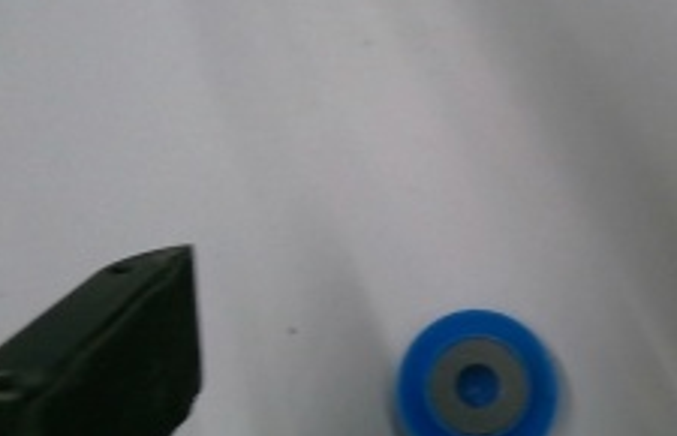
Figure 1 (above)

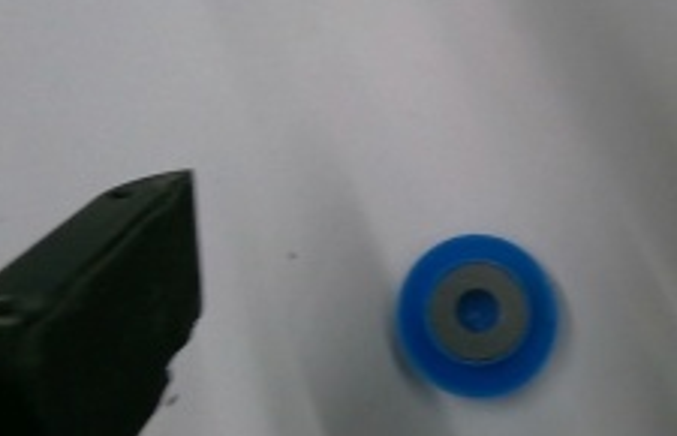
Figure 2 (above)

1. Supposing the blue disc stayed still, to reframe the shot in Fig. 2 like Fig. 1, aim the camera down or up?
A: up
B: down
A
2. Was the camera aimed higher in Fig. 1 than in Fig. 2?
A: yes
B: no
A
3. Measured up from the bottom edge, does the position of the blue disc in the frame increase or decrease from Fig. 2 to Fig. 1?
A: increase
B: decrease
B
